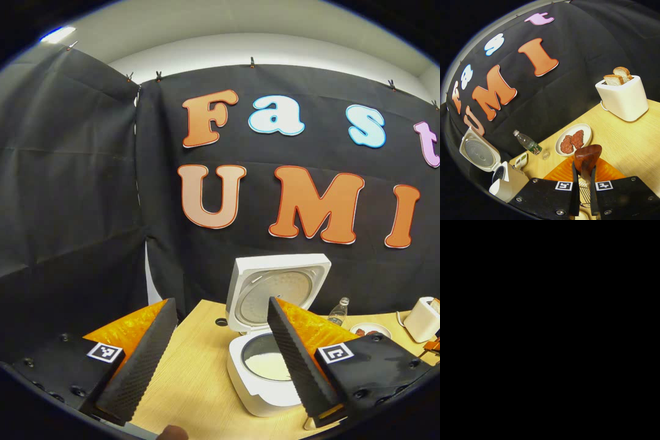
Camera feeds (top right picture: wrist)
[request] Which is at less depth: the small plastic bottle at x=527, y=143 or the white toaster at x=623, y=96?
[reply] white toaster
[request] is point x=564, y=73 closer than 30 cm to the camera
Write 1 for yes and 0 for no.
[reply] 0
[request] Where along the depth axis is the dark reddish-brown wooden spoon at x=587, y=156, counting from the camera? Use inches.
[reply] 3.2
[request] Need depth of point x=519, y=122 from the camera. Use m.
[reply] 0.666
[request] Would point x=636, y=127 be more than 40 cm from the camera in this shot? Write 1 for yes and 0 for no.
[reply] 0
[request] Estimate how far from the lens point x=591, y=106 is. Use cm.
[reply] 60.6
